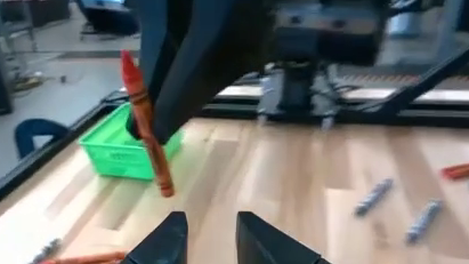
(1) How far away is the orange paper-wrapped wax crayon at x=142, y=111 from the hand's fingertips? I need it in centimetres. Round it.
Solution: ~8 cm
(2) How far away is the grey crayon at x=382, y=186 from the hand's fingertips? I need it in centimetres. Round it.
Solution: ~41 cm
